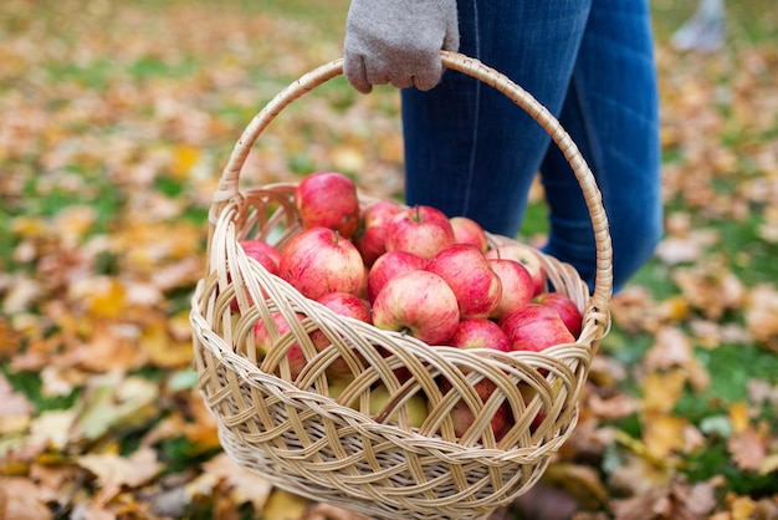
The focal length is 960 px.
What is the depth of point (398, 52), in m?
0.766
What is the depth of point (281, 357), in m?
0.766
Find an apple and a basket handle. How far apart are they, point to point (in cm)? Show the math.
Apple: pixel (418, 306), depth ≈ 78.6 cm
Basket handle: pixel (477, 74), depth ≈ 77.8 cm
Difference in the image plane ≈ 19.5 cm
Depth difference = 78.6 − 77.8 = 0.8 cm
Straight-line distance = √(difference in the image plane² + depth difference²) = √(19.5² + 0.8²) = 19.5 cm
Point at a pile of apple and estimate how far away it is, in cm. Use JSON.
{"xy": [413, 280], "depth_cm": 79.8}
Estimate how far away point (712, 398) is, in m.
1.164
